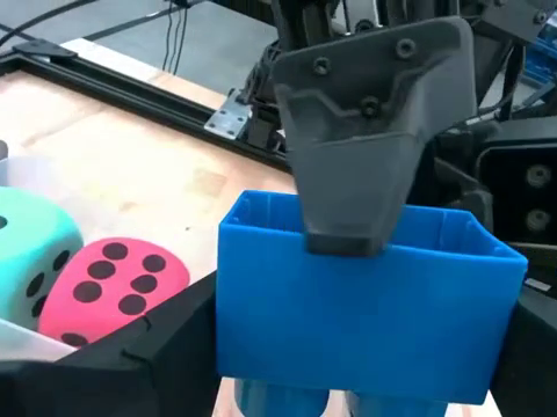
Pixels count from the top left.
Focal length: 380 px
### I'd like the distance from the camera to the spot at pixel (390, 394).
It's about 82 mm away.

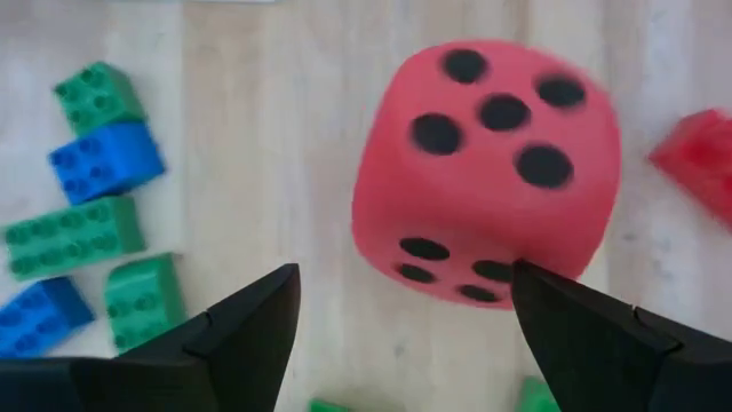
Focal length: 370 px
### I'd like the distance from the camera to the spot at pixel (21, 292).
It's about 220 mm away.

